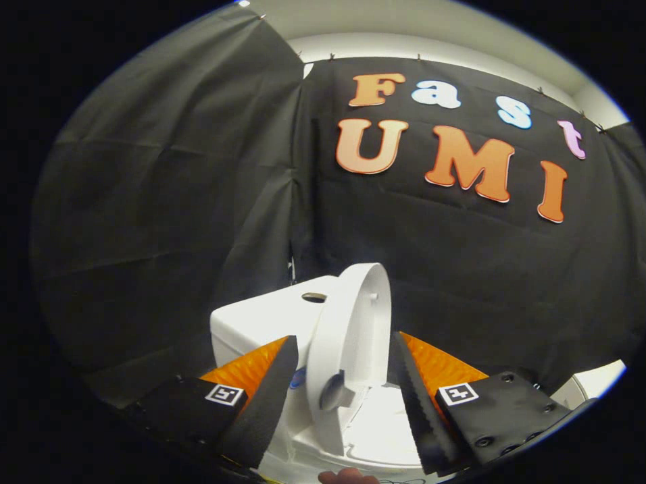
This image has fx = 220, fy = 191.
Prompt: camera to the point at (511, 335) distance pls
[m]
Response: about 0.700 metres

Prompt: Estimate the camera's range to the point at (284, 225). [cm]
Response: about 121.3 centimetres

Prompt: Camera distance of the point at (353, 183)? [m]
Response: about 1.100 metres

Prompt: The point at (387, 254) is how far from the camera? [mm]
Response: about 1022 millimetres

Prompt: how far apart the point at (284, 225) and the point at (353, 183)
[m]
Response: about 0.450 metres

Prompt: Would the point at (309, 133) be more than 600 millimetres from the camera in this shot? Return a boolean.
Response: true

